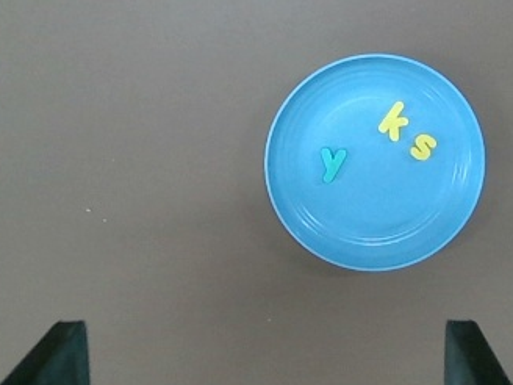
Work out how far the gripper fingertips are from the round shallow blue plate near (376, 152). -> Approximately 402 mm.
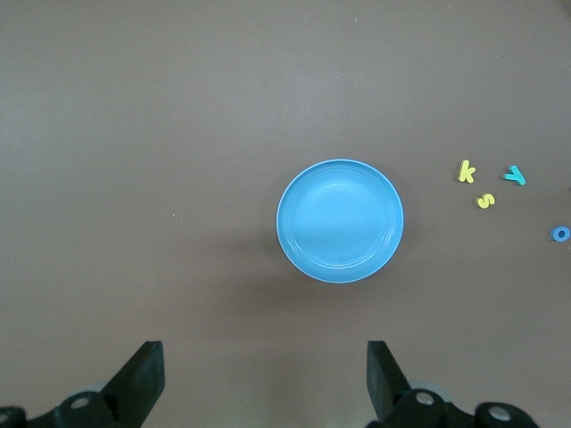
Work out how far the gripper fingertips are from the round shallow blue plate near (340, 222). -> Approximately 406 mm.
